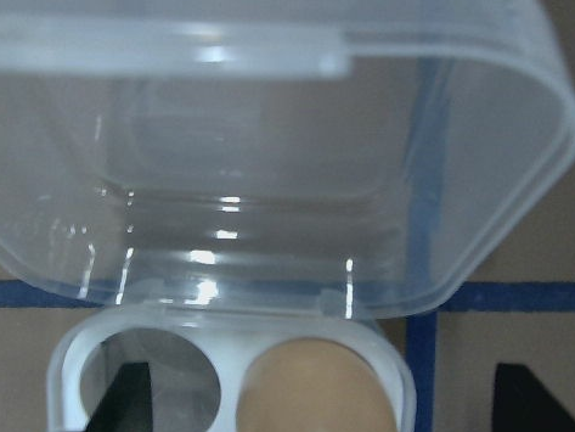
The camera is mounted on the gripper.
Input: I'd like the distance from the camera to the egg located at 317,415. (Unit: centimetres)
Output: 13.1cm
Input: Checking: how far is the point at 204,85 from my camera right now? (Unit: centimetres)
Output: 16.7cm
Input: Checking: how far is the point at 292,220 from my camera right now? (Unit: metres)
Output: 0.174m
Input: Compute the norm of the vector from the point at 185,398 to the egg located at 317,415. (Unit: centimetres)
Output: 4.8cm
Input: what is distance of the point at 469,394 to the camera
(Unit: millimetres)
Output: 188mm
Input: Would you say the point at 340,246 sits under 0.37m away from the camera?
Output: yes
